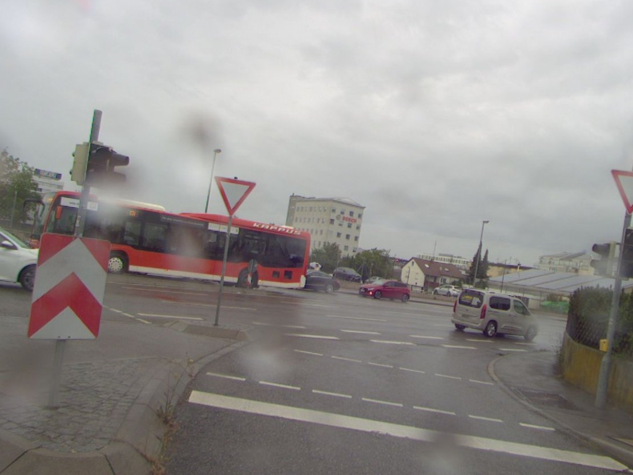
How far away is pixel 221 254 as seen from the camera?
86.0ft

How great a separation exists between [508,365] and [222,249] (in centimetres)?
1753

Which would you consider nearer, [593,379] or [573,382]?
[593,379]

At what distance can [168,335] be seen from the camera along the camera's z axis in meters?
10.3

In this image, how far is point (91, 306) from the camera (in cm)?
446

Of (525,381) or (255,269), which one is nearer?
(525,381)

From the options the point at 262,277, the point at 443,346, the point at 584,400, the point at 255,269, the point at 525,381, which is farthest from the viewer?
the point at 262,277

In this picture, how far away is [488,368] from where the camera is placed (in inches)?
519

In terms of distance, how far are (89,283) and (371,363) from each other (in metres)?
7.29

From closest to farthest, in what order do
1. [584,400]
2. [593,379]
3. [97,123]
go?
[97,123], [584,400], [593,379]

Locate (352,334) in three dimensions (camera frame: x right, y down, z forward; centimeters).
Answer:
(103, 265, 1585)

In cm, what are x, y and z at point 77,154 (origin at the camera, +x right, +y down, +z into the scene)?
(-352, -118, 886)

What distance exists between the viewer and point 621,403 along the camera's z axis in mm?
9410

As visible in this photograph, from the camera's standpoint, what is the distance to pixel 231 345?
33.7 feet

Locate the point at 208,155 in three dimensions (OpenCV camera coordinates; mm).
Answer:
(-2099, -1537, 11376)

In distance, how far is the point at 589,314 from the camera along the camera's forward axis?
38.1ft

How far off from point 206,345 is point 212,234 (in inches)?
614

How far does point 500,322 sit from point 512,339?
875mm

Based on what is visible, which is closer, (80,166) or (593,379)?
(80,166)

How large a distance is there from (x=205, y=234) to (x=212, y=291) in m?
3.43

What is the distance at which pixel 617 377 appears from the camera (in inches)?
384

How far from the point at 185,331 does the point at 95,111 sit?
169 inches

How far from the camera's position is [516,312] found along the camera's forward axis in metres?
23.2
